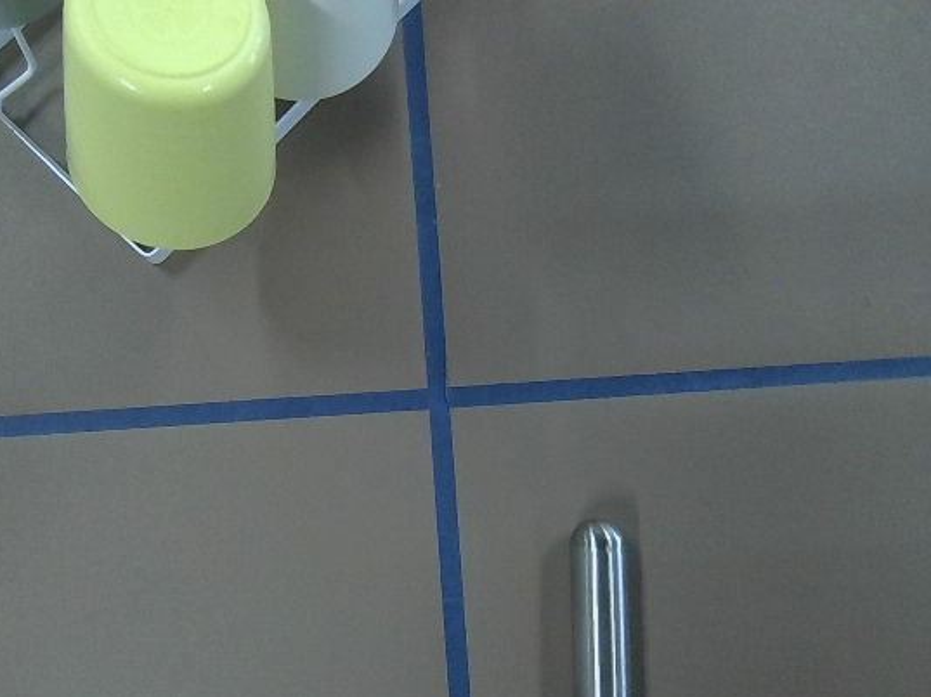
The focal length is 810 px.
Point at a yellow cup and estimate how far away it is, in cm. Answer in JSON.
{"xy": [170, 111], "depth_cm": 22.9}
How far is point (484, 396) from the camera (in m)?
0.376
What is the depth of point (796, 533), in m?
0.372
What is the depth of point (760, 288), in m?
0.378
